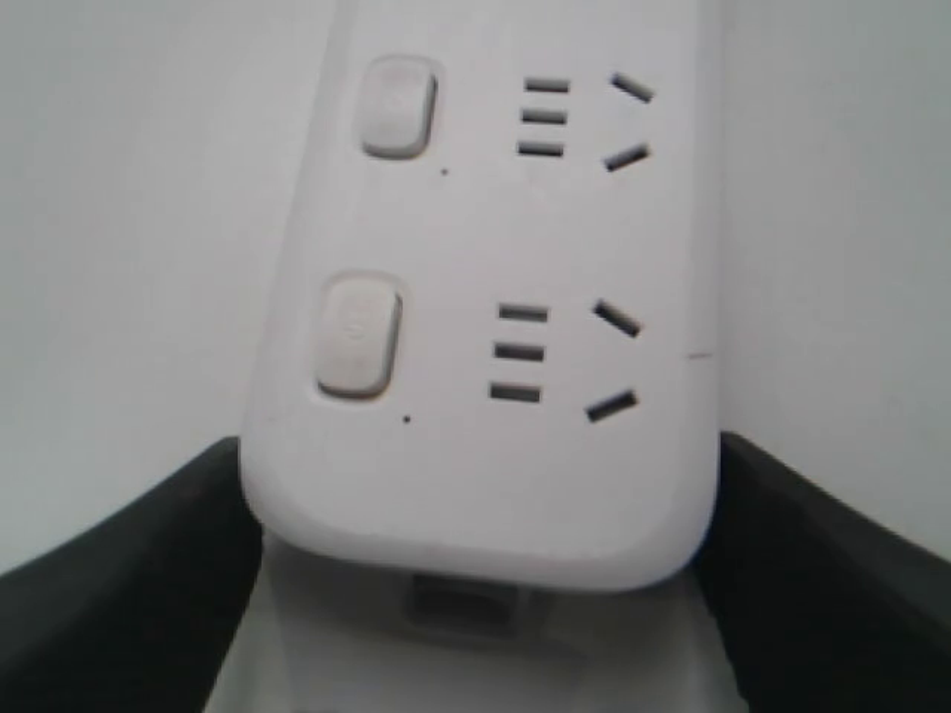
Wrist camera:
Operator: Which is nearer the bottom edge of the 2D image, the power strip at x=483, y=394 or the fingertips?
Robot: The fingertips
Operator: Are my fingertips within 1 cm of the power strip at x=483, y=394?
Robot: Nope
